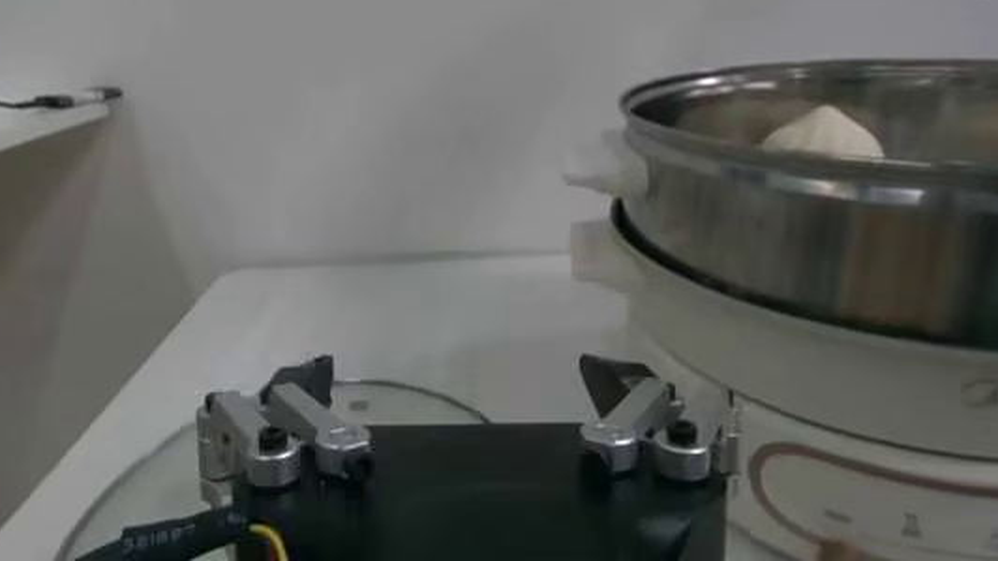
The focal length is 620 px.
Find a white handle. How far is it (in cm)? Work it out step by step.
Location: (604, 169)
Edge pixels: (565, 164), (644, 164)
Size in the image = 644 - 565 = 79 px
True size ≈ 4.5 cm
Depth = focal length * true size / size in the image = 620 * 4.5 / 79 = 35.3 cm
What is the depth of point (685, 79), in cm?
44.3
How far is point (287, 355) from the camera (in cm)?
54.8
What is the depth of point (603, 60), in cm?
62.8
